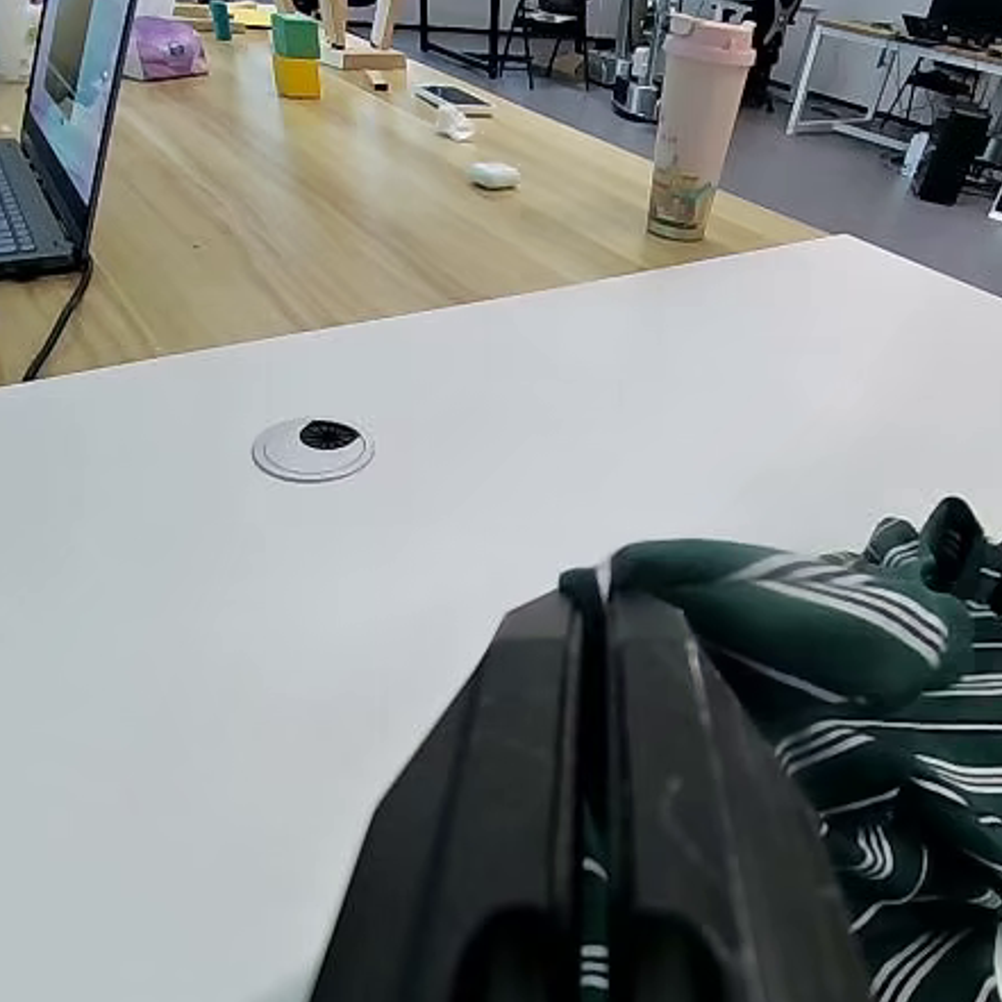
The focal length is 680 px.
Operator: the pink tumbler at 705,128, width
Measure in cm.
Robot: 7.2
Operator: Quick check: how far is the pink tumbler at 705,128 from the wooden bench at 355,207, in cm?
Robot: 33.7
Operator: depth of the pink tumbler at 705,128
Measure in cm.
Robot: 65.2
